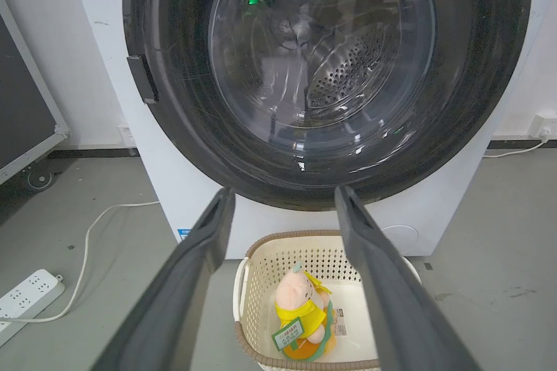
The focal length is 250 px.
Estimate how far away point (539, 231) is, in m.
0.69
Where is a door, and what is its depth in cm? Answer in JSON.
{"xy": [195, 134], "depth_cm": 37.4}
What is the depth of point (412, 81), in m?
0.37
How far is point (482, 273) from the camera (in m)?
0.60
